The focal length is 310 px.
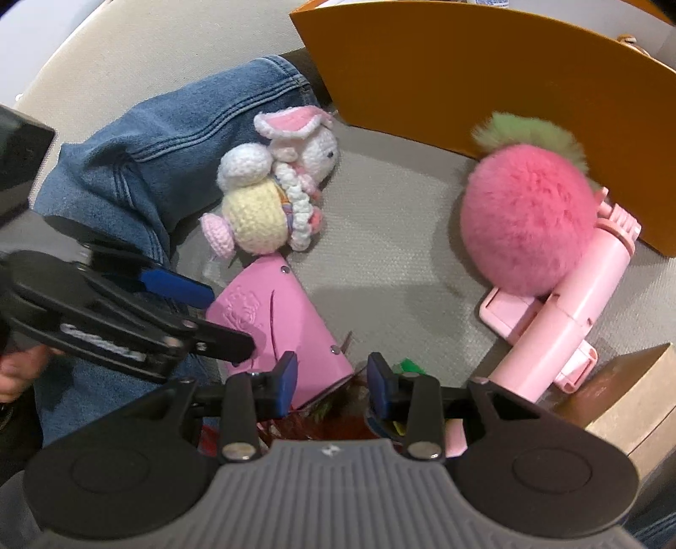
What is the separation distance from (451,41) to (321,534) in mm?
216

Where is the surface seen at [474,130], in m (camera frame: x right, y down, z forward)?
(0.104, -0.111, 0.188)

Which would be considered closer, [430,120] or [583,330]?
[583,330]

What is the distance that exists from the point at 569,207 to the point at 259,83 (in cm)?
26.9

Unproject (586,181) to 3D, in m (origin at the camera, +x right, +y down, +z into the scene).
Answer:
(0.141, -0.057, 0.124)

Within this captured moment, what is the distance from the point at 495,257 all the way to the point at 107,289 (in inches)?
7.53

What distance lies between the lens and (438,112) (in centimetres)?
19.7

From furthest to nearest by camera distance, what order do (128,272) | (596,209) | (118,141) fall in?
(118,141), (128,272), (596,209)

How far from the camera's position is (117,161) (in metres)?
0.217

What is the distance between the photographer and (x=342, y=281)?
22.3 centimetres

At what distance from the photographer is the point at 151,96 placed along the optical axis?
0.934ft

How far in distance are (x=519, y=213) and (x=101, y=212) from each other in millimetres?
301

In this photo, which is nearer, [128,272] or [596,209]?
[596,209]

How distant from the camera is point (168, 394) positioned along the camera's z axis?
77 millimetres

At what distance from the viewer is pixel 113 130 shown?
0.222m

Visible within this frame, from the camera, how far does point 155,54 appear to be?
0.262 m

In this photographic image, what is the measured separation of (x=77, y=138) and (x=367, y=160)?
0.345 m

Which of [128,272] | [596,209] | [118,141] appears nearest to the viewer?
[596,209]

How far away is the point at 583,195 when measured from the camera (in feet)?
0.391

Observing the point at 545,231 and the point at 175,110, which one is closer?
the point at 545,231

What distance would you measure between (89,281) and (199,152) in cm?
17.7

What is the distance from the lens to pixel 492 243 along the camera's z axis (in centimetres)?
14.7

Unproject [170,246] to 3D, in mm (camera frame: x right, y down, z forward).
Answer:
(-176, -44, 320)
